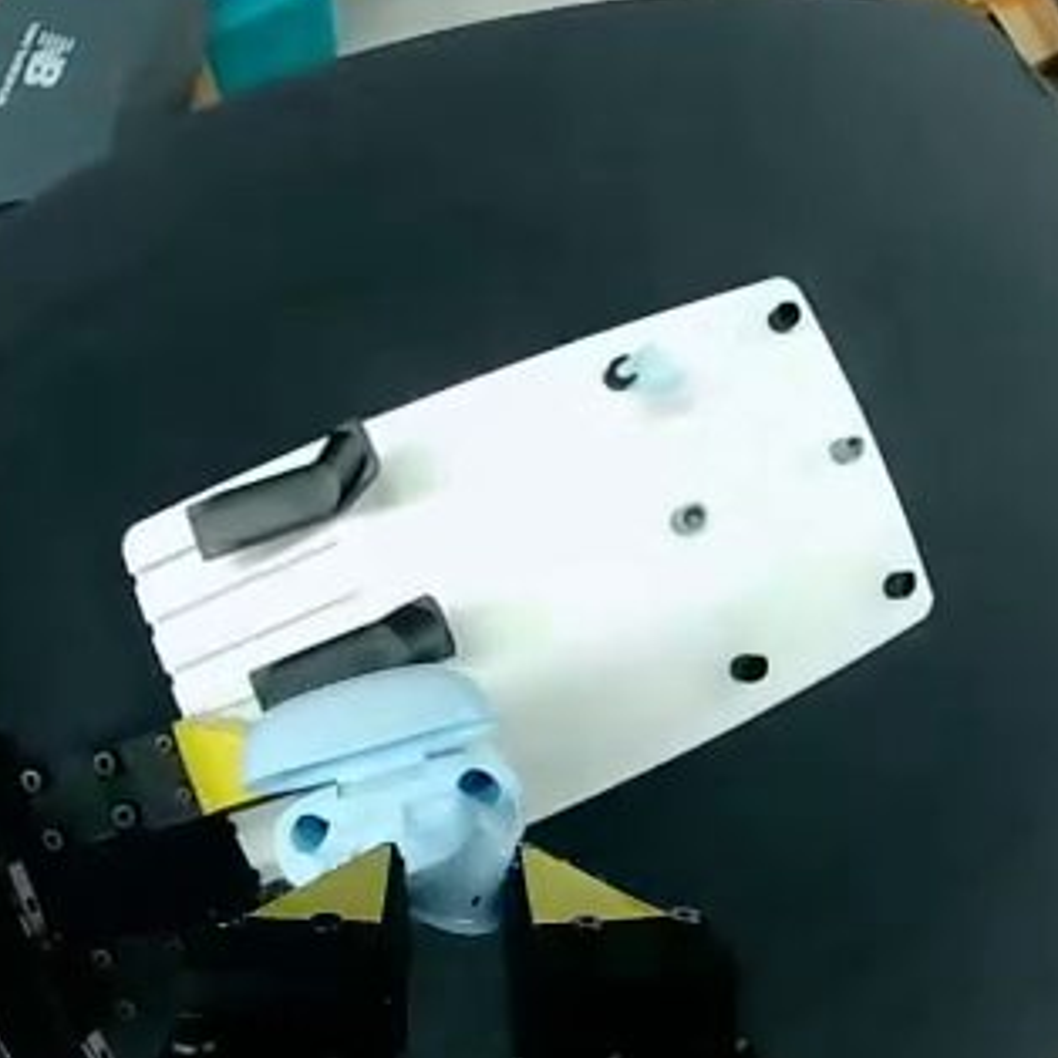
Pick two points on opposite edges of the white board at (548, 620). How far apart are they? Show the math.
Actual span: about 15.7 cm
Edge pixels: (446, 391), (619, 779)
Apparent span = sqrt((619 - 446)^2 + (779 - 391)^2) = 425 px
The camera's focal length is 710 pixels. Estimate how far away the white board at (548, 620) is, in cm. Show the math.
Distance = focal length * actual span / apparent span = 710 * 15.7 / 425 = 26.2 cm
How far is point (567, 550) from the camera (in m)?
0.26
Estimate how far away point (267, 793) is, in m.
0.13
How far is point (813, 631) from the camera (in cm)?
25.5
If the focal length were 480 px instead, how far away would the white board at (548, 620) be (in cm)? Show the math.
Distance = focal length * actual span / apparent span = 480 * 15.7 / 425 = 17.7 cm
